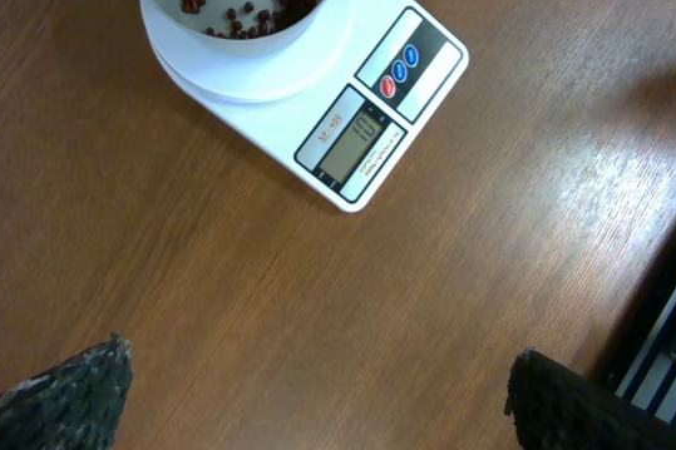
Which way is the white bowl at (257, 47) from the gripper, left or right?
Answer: Left!
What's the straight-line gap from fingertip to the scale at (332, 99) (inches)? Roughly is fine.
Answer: The gap is 9in.
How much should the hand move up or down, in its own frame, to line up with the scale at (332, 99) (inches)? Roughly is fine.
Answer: It's 1in up in the gripper's frame.
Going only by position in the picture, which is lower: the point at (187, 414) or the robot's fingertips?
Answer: In the picture, the point at (187, 414) appears lower than the robot's fingertips.
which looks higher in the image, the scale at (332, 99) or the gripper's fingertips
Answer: The scale at (332, 99) is higher in the image.
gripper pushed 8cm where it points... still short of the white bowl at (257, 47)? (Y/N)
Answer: Y
